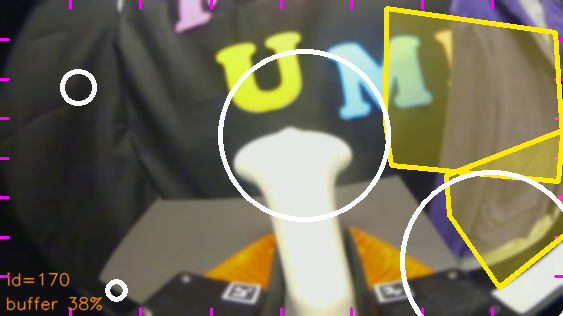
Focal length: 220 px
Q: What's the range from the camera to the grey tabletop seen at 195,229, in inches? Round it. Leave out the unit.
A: 14
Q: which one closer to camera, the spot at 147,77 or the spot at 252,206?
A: spot at 252,206
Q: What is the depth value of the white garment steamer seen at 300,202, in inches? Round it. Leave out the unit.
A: 5
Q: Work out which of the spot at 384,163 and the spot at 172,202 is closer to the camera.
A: spot at 172,202
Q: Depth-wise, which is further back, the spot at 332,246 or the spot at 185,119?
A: spot at 185,119
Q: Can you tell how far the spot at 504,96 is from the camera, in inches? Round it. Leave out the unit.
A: 6
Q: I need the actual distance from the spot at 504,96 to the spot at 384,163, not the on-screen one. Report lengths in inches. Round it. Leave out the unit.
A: 25
